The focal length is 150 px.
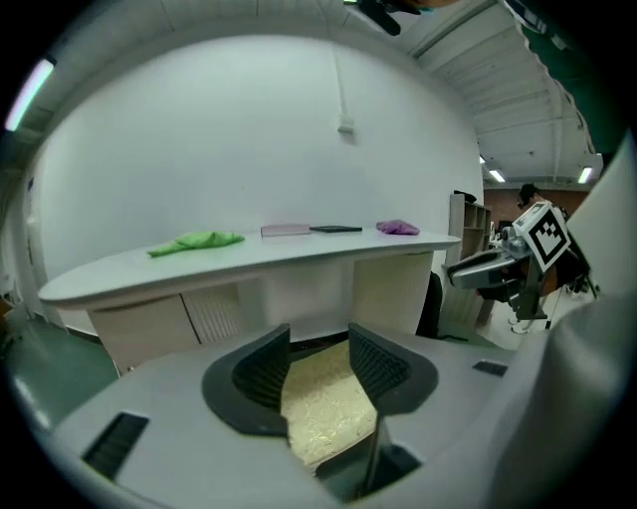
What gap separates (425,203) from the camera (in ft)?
3.00

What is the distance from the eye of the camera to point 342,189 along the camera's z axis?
0.75 m

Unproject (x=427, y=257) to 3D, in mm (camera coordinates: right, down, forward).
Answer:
(320, 15, 386)

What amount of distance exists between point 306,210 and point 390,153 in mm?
650

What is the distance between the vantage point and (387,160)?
2.559 feet

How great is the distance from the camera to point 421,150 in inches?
32.75

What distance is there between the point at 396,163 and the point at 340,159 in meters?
0.39

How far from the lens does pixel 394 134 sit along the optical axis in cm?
76.0

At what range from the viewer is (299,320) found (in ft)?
2.71

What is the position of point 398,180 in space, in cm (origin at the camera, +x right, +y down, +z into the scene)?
(50.1, -45.6, 82.4)

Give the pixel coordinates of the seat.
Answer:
(323, 408)

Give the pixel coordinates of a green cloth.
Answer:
[196,241]

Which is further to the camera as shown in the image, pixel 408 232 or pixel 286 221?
pixel 286 221

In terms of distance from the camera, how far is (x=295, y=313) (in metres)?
0.81

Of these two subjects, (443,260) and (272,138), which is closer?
(272,138)

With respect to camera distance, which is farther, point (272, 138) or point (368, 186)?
point (368, 186)

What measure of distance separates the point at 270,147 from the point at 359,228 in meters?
0.57

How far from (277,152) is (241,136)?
0.20 m

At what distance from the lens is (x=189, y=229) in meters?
0.59
